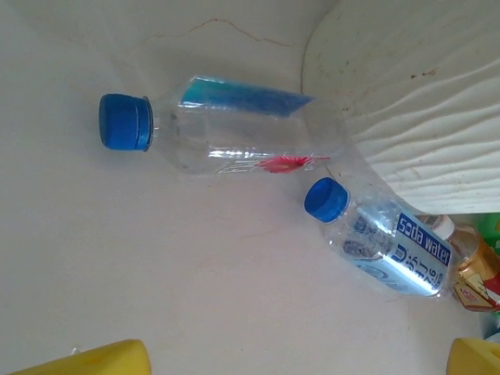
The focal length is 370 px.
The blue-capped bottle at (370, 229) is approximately 6 cm in width.
